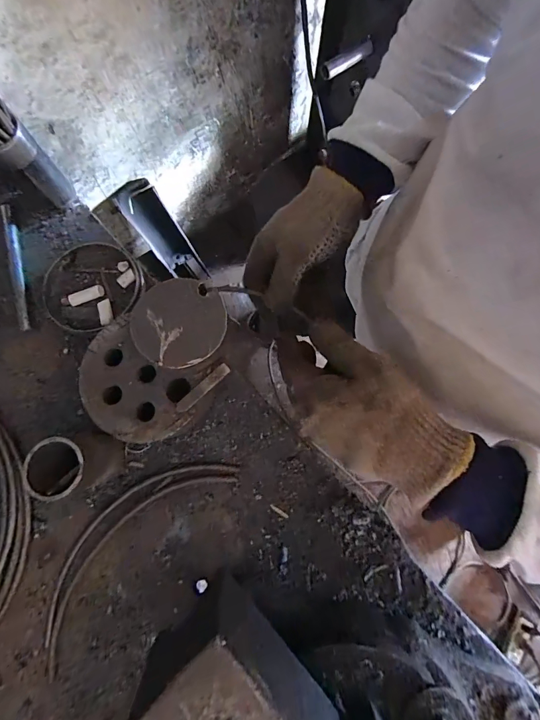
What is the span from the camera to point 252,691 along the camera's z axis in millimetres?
208

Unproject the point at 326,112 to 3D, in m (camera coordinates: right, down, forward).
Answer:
(0.132, -0.584, 0.790)

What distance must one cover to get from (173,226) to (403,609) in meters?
0.982

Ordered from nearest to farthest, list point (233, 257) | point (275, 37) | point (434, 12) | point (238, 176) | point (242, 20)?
point (434, 12)
point (242, 20)
point (275, 37)
point (238, 176)
point (233, 257)

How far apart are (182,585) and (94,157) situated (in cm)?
80.2

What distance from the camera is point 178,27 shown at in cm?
63.2

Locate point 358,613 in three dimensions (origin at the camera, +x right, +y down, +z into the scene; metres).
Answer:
(0.069, 0.190, 0.326)

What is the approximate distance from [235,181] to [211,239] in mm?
216

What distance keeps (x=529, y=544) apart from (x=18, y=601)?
0.378 meters

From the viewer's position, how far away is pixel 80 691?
331 millimetres

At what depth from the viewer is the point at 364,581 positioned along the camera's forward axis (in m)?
0.332

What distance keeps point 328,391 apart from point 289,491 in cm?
11.1

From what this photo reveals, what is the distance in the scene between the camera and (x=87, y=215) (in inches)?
15.07

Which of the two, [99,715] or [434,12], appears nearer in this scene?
[434,12]

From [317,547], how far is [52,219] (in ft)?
1.340

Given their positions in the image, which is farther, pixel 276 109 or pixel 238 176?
pixel 238 176

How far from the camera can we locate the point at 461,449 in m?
0.253

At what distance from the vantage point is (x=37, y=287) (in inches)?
14.40

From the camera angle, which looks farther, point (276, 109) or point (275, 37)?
point (276, 109)

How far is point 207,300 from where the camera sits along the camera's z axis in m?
0.287

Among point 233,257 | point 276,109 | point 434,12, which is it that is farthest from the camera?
point 233,257

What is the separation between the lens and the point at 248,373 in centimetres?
121.8

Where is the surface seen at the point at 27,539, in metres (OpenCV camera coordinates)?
(-0.204, 0.144, 0.344)
